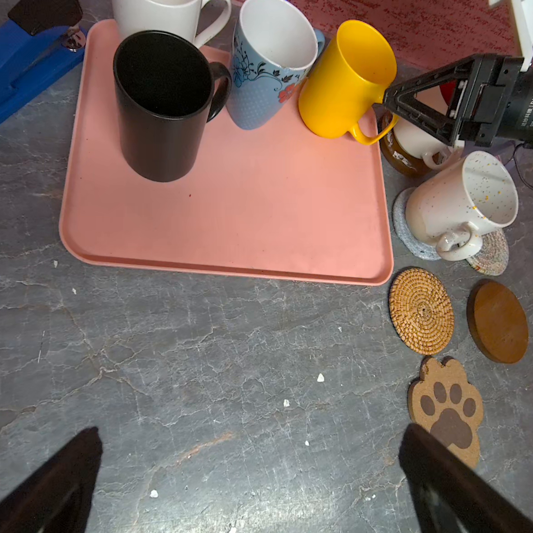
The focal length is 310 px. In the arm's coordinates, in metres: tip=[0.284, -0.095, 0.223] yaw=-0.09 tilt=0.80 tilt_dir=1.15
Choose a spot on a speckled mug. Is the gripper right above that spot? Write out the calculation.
Speckled mug: at (463, 204)
Where the gripper would land: (175, 391)
Error right in the image ~ 0.300 m
Error up in the image ~ 0.183 m
Image right, in the arm's axes = (cos(yaw), sin(yaw)) = (cos(-0.09), sin(-0.09)) = (0.996, -0.090)
Image up, in the arm's axes = (-sin(yaw), cos(yaw)) = (0.090, 0.996)
Move = error right * image right + error up * image up = 0.300 * (0.996, -0.090) + 0.183 * (0.090, 0.996) = (0.315, 0.155) m
New position = tip + move = (0.284, -0.095) + (0.315, 0.155) = (0.599, 0.060) m
Length of the move = sqrt(0.315**2 + 0.155**2) = 0.351 m
Lined up (within 0.02 m)? 0.351 >= 0.02, so no
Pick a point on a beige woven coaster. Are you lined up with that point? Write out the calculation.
Beige woven coaster: at (421, 308)
Where the gripper would land: (175, 391)
Error right in the image ~ 0.313 m
Error up in the image ~ 0.088 m
Image right, in the arm's axes = (cos(yaw), sin(yaw)) = (cos(-0.09), sin(-0.09)) = (0.996, -0.090)
Image up, in the arm's axes = (-sin(yaw), cos(yaw)) = (0.090, 0.996)
Move = error right * image right + error up * image up = 0.313 * (0.996, -0.090) + 0.088 * (0.090, 0.996) = (0.320, 0.059) m
New position = tip + move = (0.284, -0.095) + (0.320, 0.059) = (0.604, -0.036) m
Length of the move = sqrt(0.320**2 + 0.059**2) = 0.325 m
Lined up (within 0.02 m)? 0.325 >= 0.02, so no
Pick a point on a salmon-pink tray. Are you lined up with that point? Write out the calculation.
Salmon-pink tray: at (276, 208)
Where the gripper would land: (175, 391)
Error right in the image ~ 0.107 m
Error up in the image ~ 0.192 m
Image right, in the arm's axes = (cos(yaw), sin(yaw)) = (cos(-0.09), sin(-0.09)) = (0.996, -0.090)
Image up, in the arm's axes = (-sin(yaw), cos(yaw)) = (0.090, 0.996)
Move = error right * image right + error up * image up = 0.107 * (0.996, -0.090) + 0.192 * (0.090, 0.996) = (0.124, 0.182) m
New position = tip + move = (0.284, -0.095) + (0.124, 0.182) = (0.408, 0.087) m
Length of the move = sqrt(0.124**2 + 0.182**2) = 0.220 m
Lined up (within 0.02 m)? 0.220 >= 0.02, so no
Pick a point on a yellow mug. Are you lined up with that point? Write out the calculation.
Yellow mug: at (351, 76)
Where the gripper would land: (175, 391)
Error right in the image ~ 0.155 m
Error up in the image ~ 0.296 m
Image right, in the arm's axes = (cos(yaw), sin(yaw)) = (cos(-0.09), sin(-0.09)) = (0.996, -0.090)
Image up, in the arm's axes = (-sin(yaw), cos(yaw)) = (0.090, 0.996)
Move = error right * image right + error up * image up = 0.155 * (0.996, -0.090) + 0.296 * (0.090, 0.996) = (0.181, 0.281) m
New position = tip + move = (0.284, -0.095) + (0.181, 0.281) = (0.465, 0.186) m
Length of the move = sqrt(0.181**2 + 0.281**2) = 0.334 m
Lined up (within 0.02 m)? 0.334 >= 0.02, so no
